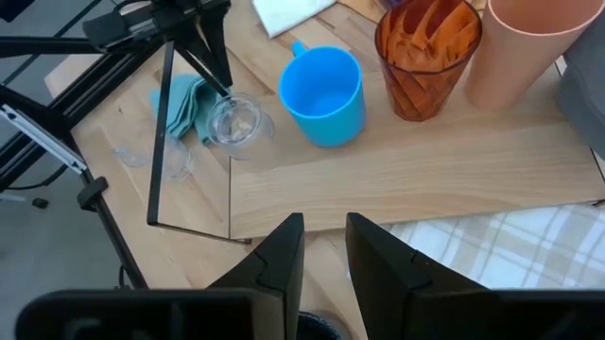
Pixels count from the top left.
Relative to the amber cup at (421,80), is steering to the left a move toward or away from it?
away from

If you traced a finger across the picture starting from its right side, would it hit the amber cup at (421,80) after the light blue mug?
no

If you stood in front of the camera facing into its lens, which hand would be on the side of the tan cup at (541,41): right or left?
left

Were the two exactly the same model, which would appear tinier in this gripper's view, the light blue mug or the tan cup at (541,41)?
the light blue mug

